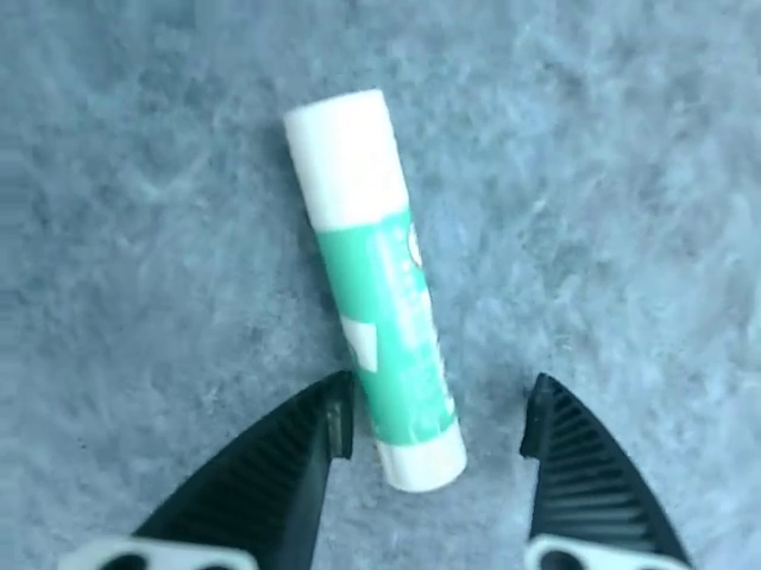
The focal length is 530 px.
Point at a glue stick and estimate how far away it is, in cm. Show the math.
Location: (375, 285)
Edge pixels: (330, 99), (433, 489)
Apparent size = sqrt((433 - 330)**2 + (489 - 99)**2) = 403 px
Real size ~ 8.5 cm
Depth = focal length * real size / apparent size = 530 * 8.5 / 403 = 11.2 cm
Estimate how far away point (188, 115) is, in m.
0.111
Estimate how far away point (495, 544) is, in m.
0.147
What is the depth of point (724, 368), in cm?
13.1
